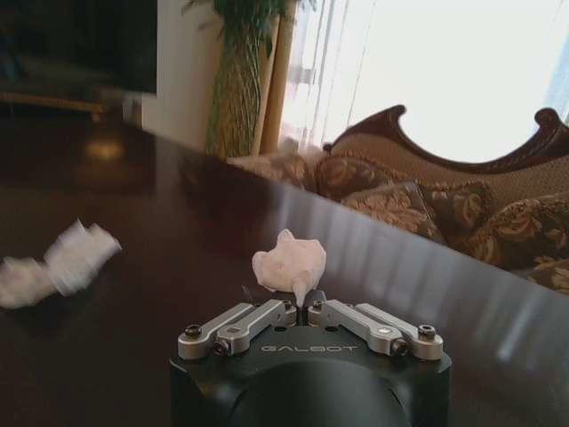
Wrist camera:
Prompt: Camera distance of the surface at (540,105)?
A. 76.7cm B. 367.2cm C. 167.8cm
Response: C

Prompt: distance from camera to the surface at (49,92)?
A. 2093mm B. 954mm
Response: A

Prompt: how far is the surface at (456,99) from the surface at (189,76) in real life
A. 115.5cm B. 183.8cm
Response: B

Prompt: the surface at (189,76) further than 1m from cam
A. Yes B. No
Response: A

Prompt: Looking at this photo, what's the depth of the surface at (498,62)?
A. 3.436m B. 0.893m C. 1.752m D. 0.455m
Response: C

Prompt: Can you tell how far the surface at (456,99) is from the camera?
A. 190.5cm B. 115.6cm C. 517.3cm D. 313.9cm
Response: A

